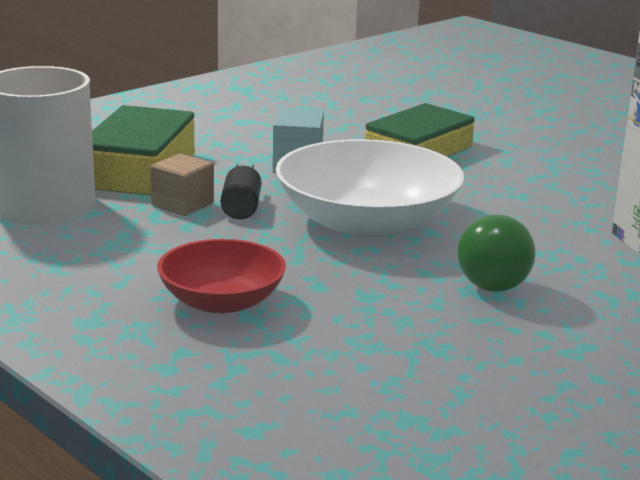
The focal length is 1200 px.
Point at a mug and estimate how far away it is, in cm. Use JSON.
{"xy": [45, 145], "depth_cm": 88.7}
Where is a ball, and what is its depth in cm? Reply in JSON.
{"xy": [496, 252], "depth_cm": 79.8}
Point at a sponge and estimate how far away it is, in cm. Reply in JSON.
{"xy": [138, 146], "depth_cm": 95.9}
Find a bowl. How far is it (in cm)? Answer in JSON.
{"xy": [369, 184], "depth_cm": 97.7}
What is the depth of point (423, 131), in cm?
104.5
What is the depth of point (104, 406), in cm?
68.1
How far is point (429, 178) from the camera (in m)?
0.959
